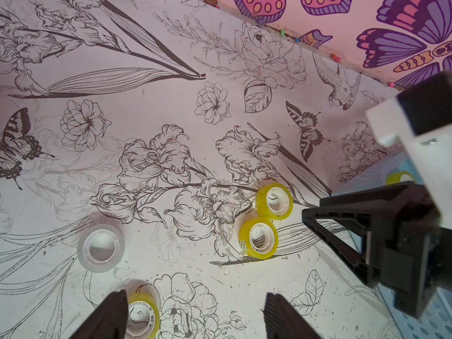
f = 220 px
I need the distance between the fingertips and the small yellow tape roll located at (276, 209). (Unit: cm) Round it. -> 24cm
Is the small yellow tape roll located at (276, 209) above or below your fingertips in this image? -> above
